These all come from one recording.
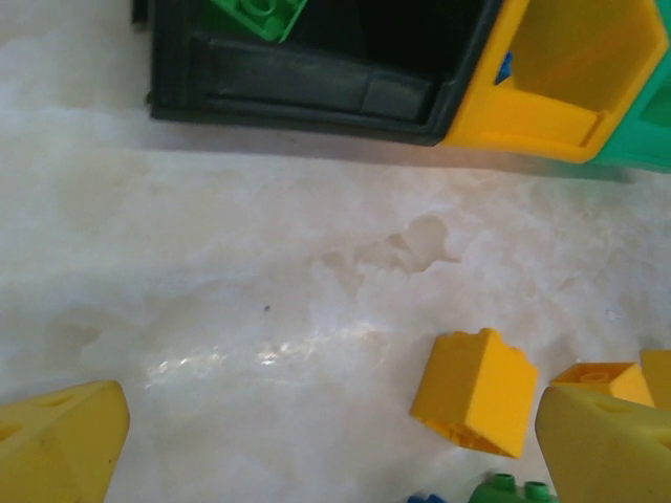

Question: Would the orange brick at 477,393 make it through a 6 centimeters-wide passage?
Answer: Yes.

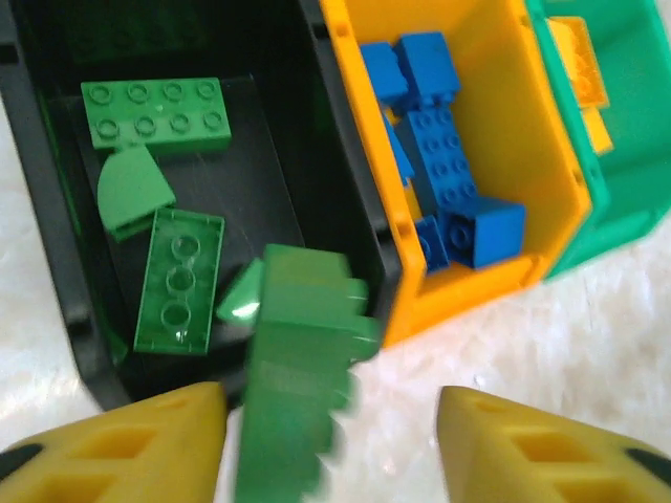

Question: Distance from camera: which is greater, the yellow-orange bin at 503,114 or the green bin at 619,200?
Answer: green bin

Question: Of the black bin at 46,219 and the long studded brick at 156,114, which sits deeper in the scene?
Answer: long studded brick

